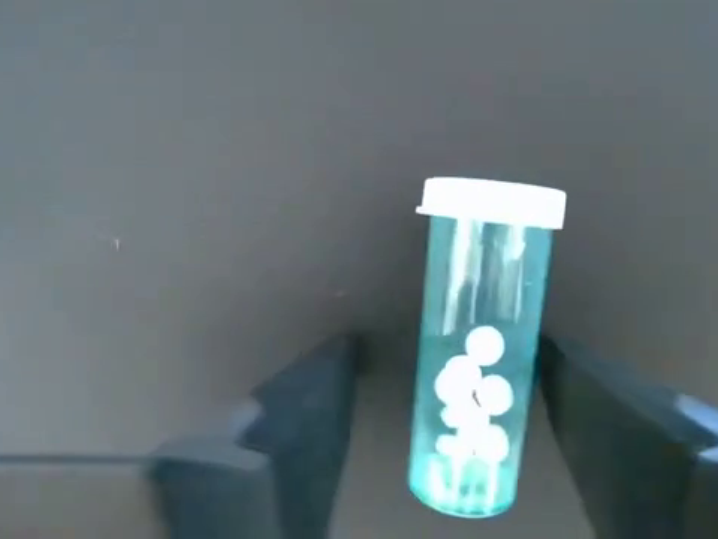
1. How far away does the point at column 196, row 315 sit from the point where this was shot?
Around 11.6 cm.
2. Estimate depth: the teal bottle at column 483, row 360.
It's about 8.6 cm away.
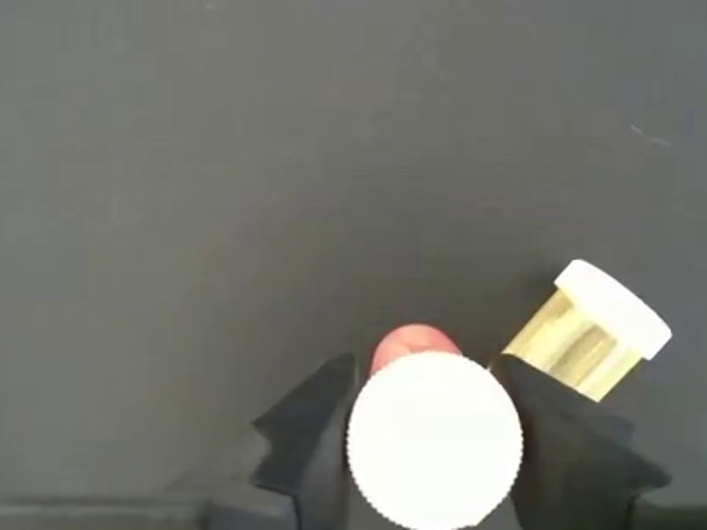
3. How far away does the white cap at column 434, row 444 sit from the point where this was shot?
Around 7.8 cm.
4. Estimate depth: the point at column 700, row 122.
It's about 14.0 cm away.
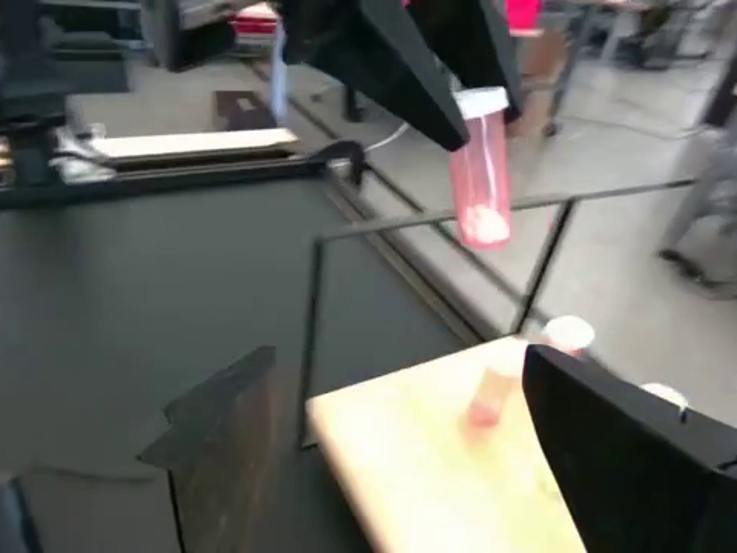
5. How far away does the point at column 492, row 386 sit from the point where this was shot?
Around 33.2 cm.
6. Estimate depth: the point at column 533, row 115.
It's about 357.6 cm away.
